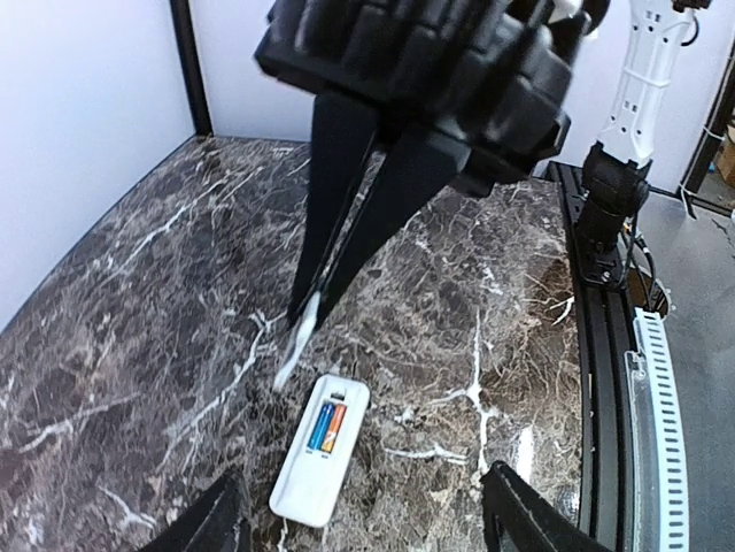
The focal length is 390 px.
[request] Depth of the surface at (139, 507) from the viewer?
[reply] 264 mm
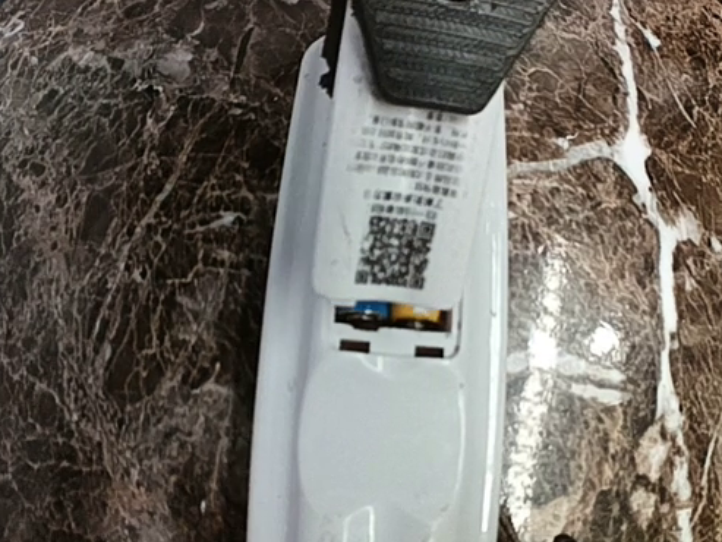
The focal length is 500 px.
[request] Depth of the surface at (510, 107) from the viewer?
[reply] 130 mm
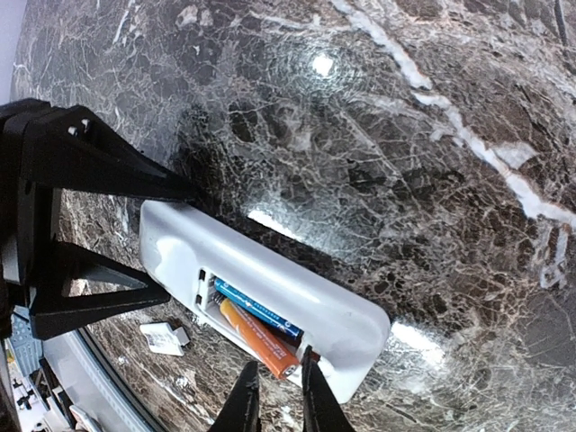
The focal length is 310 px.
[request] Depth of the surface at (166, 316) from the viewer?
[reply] 188 mm
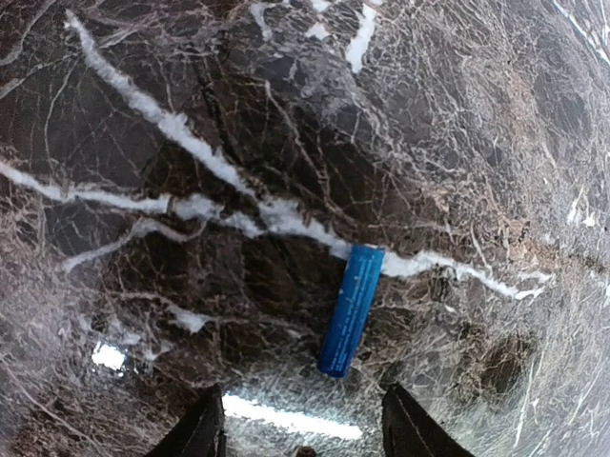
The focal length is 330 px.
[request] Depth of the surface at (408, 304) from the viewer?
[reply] 109 mm
